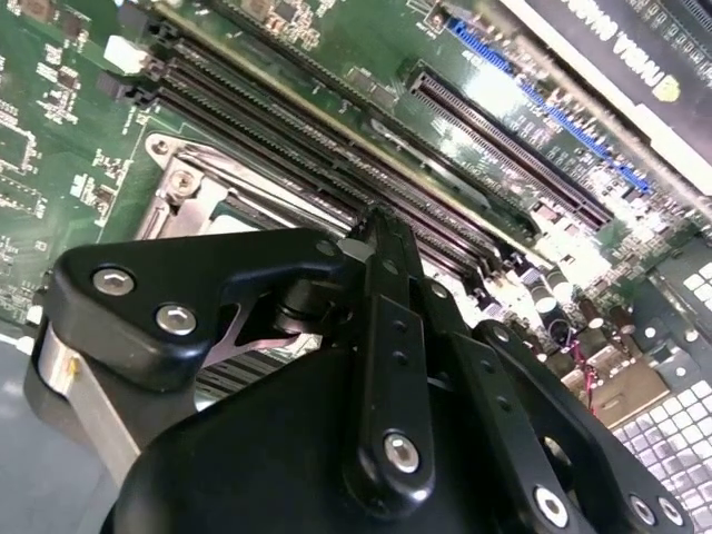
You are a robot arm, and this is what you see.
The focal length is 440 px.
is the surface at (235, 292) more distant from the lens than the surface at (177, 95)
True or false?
false
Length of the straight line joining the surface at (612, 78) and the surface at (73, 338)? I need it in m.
0.099 metres
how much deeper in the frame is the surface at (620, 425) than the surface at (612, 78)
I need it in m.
0.114 metres
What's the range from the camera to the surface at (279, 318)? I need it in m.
0.107 metres
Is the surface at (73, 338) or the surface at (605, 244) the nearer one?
the surface at (73, 338)
